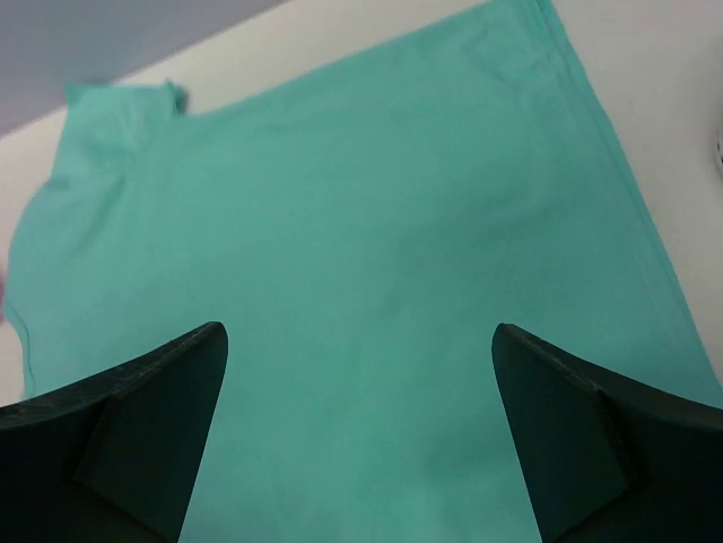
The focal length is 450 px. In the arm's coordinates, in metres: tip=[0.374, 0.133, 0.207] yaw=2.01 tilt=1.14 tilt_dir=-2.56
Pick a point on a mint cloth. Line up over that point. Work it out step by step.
Mint cloth: pixel (433, 189)
Going straight down, the gripper lands at: (432, 358)
Error right in the picture: about 0.006 m
Error up in the picture: about 0.139 m
Picture right, in the arm's axes = (cos(yaw), sin(yaw)) = (cos(2.01), sin(2.01)) = (-0.425, 0.905)
Picture up, in the arm's axes = (-sin(yaw), cos(yaw)) = (-0.905, -0.425)
Move = error right * picture right + error up * picture up = 0.006 * (-0.425, 0.905) + 0.139 * (-0.905, -0.425) = (-0.128, -0.054) m
Goal = tip + move = (0.374, 0.133) + (-0.128, -0.054) = (0.246, 0.079) m
Length of the move = sqrt((-0.128)^2 + (-0.054)^2) = 0.139 m
Lined up to begin with (within 0.02 m)? 0.139 >= 0.02, so no
